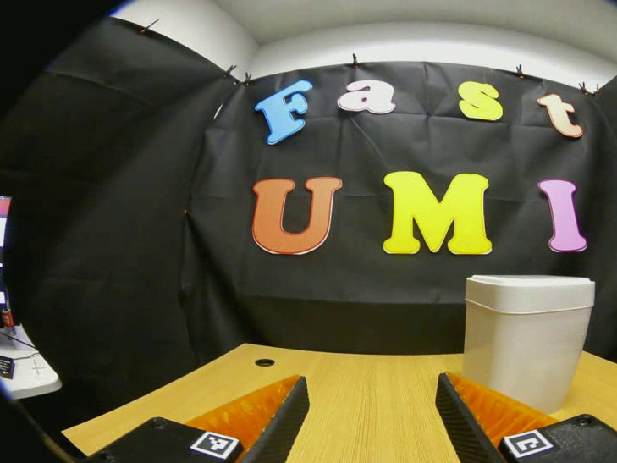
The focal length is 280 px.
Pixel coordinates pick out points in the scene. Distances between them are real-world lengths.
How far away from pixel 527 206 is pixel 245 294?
3.392 ft

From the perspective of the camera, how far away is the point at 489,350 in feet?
0.974

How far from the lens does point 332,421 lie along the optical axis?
0.362 meters

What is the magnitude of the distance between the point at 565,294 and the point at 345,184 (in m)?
0.745

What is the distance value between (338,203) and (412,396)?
26.52 inches

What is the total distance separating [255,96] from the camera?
43.59 inches

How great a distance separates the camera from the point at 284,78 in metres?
1.101

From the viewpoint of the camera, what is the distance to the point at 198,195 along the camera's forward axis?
0.991 m

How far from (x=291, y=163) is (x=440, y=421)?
37.46 inches

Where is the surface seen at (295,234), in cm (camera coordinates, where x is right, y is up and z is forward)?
(-4.2, -1.2, 87.8)

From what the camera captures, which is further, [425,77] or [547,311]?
[425,77]

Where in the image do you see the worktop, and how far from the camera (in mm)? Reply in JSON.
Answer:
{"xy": [364, 447], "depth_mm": 278}

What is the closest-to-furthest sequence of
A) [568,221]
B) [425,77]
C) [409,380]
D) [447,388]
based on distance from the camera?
[447,388], [409,380], [568,221], [425,77]

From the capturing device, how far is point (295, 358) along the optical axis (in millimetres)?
685

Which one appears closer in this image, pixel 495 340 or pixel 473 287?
pixel 495 340

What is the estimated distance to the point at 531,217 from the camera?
2.294 ft

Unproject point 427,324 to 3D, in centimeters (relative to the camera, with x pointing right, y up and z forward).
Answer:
(34.8, -31.4, 70.3)

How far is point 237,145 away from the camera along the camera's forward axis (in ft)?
3.352
